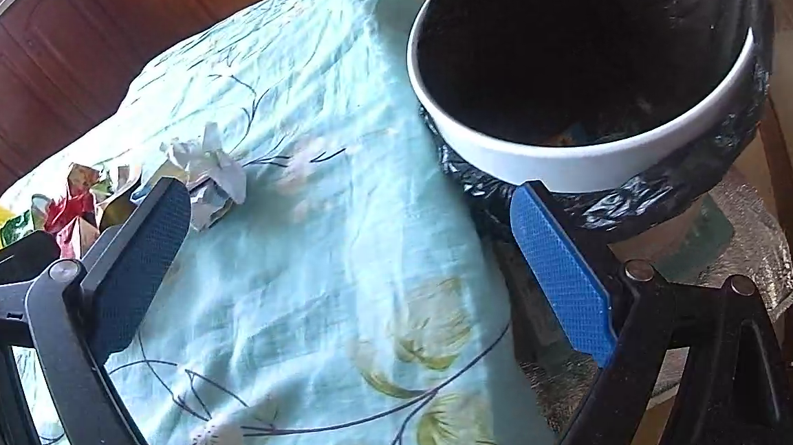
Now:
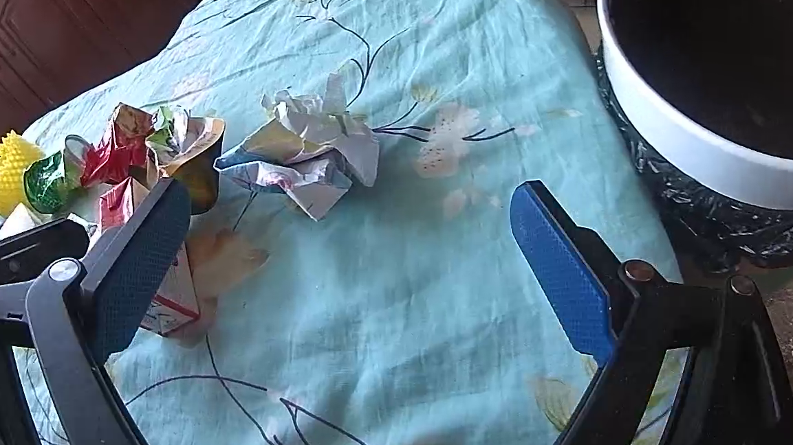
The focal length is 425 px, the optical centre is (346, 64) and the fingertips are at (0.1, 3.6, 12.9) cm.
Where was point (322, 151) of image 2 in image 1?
[201, 180]
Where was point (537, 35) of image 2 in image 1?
[376, 70]
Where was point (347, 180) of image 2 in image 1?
[221, 200]
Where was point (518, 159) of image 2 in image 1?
[348, 173]
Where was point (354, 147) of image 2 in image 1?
[225, 175]
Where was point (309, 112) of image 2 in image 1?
[191, 151]
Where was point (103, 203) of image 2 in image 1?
[58, 239]
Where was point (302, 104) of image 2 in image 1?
[187, 146]
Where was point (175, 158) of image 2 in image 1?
[107, 199]
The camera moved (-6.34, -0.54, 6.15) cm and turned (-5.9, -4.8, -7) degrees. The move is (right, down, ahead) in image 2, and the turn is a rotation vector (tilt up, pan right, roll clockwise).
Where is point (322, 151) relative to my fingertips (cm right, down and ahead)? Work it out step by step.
Same point in image 1: (201, 180)
Lens distortion: too large to triangulate
Depth by eye ~ 19.5 cm
Right of the camera = (x - centre x) * depth / focal length = (322 - 346) * 19.5 / 425 = -1.1 cm
Down from the camera = (y - centre y) * depth / focal length = (151 - 64) * 19.5 / 425 = 4.0 cm
Offset = (right, down, depth) - fingertips = (-1.1, 4.0, 19.5) - (0.1, 3.6, 12.9) = (-1.2, 0.4, 6.6) cm
Between the fingers? no
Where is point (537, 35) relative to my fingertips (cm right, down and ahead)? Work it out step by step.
Same point in image 1: (376, 70)
Lens distortion: too large to triangulate
Depth by eye ~ 22.6 cm
Right of the camera ~ 10.9 cm
Down from the camera ~ -1.7 cm
Offset = (right, down, depth) - fingertips = (10.9, -1.7, 22.6) - (0.1, 3.6, 12.9) = (10.8, -5.3, 9.7) cm
Between the fingers? no
